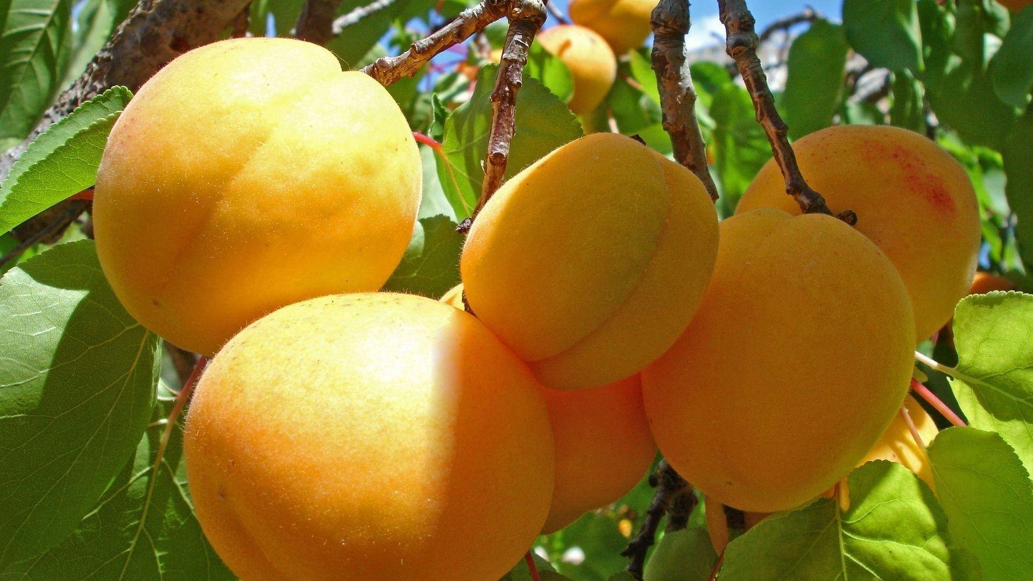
From the brown twig at (x=653, y=515) to the apricot at (x=251, y=187) it is 12.0 cm.
The Euclidean distance from the point at (x=345, y=129) to the green leaf at (x=851, y=535) measures 10.3 cm.
Of the brown twig at (x=653, y=515) and the green leaf at (x=851, y=535), the more remote from the camera is the brown twig.
